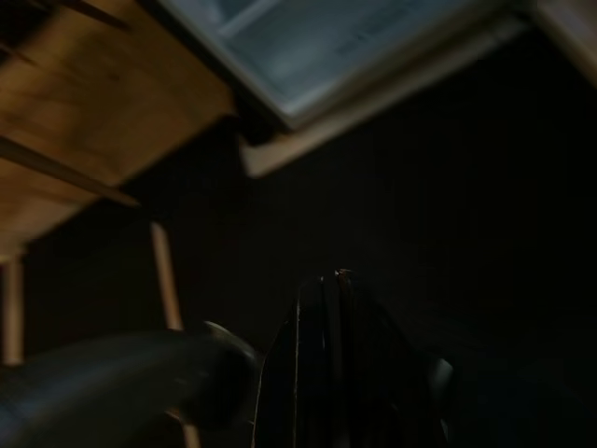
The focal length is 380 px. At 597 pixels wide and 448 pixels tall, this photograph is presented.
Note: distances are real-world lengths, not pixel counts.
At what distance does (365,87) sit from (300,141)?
173mm

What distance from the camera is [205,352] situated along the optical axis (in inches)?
16.99

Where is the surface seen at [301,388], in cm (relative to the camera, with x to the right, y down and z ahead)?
(0.1, 3.0, 6.7)

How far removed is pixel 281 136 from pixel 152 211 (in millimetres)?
403

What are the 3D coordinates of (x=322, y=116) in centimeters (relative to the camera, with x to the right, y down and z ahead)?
(4.8, -20.7, 76.0)

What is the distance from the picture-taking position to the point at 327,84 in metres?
0.714

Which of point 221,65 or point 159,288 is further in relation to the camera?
point 159,288

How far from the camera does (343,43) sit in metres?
0.647

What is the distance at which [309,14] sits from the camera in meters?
0.573

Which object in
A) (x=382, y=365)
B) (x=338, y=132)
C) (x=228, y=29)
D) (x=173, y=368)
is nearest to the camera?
(x=382, y=365)

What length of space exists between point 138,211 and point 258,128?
1.293 feet

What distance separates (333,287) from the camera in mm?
96

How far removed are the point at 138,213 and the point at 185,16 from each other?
0.593m

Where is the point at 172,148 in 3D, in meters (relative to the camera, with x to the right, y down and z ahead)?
(-0.348, -0.193, 1.035)

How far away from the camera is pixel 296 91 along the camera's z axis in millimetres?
715

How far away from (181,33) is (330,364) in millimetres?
604

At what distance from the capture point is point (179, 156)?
1003mm

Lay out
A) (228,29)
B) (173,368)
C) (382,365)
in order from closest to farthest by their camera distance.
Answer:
(382,365)
(173,368)
(228,29)

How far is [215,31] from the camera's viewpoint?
1.866 ft

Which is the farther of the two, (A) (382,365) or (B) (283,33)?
(B) (283,33)

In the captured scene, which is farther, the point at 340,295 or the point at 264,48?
the point at 264,48

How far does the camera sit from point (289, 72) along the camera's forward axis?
67.4cm

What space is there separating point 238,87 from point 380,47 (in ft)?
0.857
